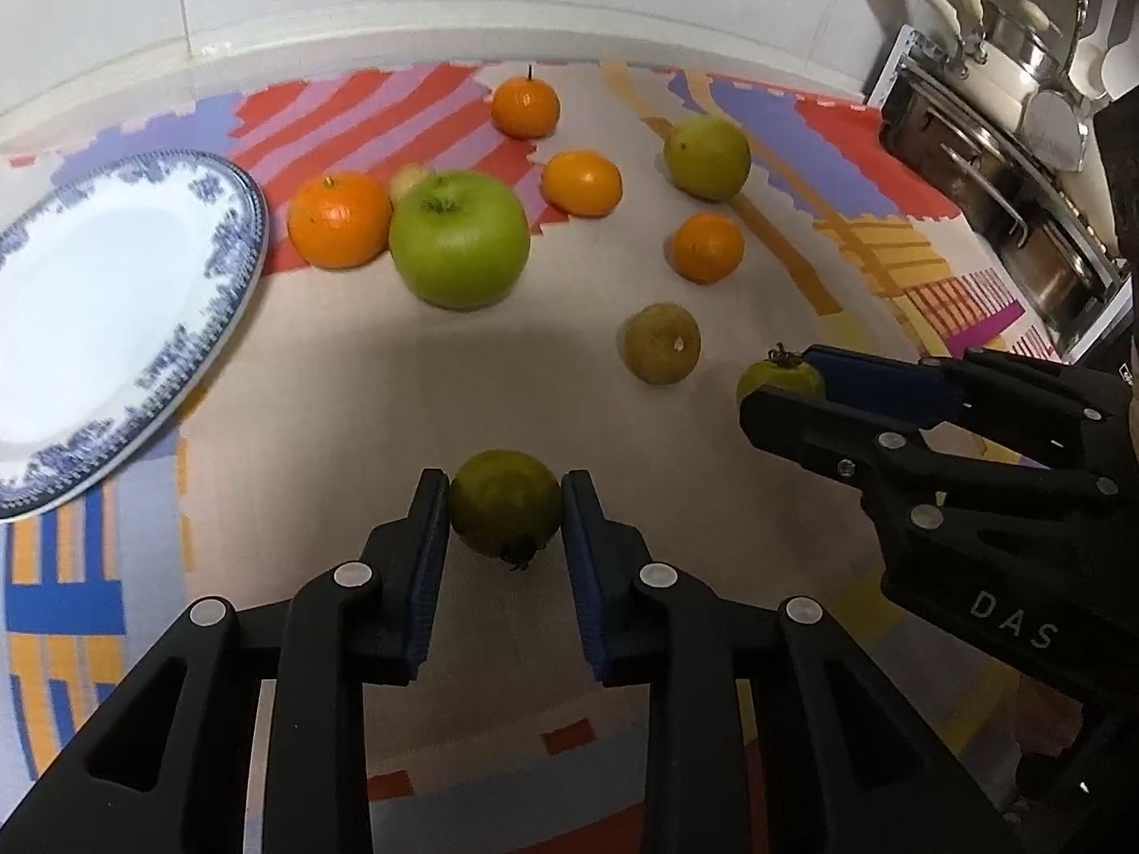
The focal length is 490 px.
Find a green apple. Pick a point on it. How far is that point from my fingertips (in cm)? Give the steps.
Where the fingertips would meet: pixel (503, 487), depth ≈ 13.1 cm
Green apple: pixel (459, 230), depth ≈ 15.1 cm
Forward = object depth − fingertip depth = 15.1 − 13.1 = 2.0 cm
Right of the fingertips ≈ -1.4 cm
Down from the fingertips ≈ -7.6 cm
Distance = √(forward² + right² + down²) = √(2.0² + (-1.4)² + (-7.6)²) = 8.0 cm
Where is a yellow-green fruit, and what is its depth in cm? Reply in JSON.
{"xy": [707, 151], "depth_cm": 22.6}
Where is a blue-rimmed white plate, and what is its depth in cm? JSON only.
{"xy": [87, 320], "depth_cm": 15.5}
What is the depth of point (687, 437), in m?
0.160
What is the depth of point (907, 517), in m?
0.065
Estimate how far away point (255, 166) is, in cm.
22.9
